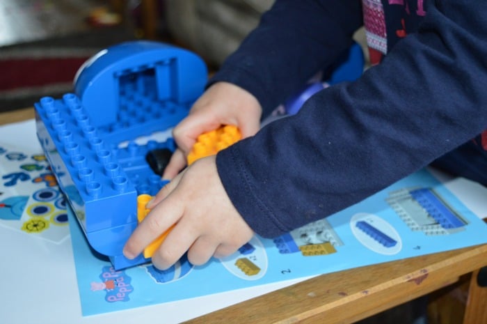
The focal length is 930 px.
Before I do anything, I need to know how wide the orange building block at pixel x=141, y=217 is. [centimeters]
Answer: ~2.9 cm
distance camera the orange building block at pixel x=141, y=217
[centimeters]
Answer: ~79.9 cm
